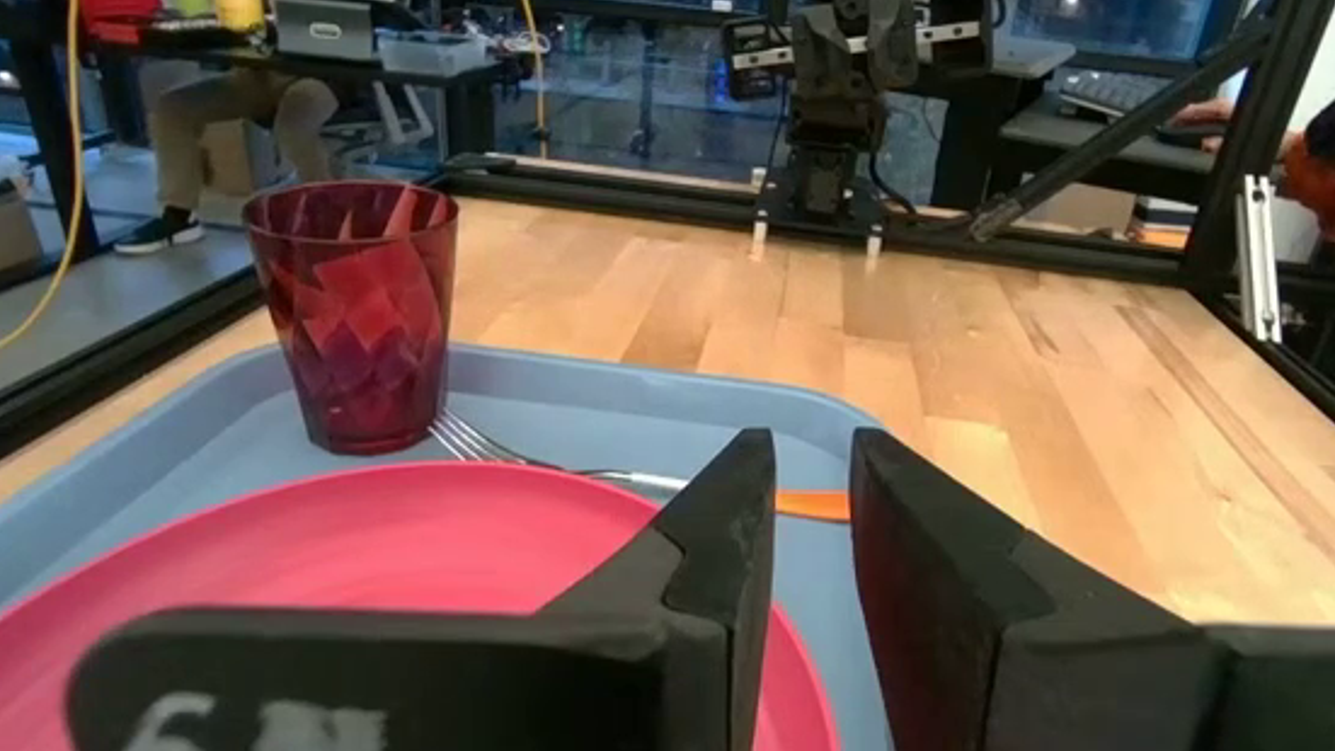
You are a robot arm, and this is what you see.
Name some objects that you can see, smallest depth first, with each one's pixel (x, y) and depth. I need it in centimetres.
red plastic cup: [357, 277]; 32.7 cm
black keyboard: [1115, 95]; 121.6 cm
cardboard box: [241, 156]; 286.5 cm

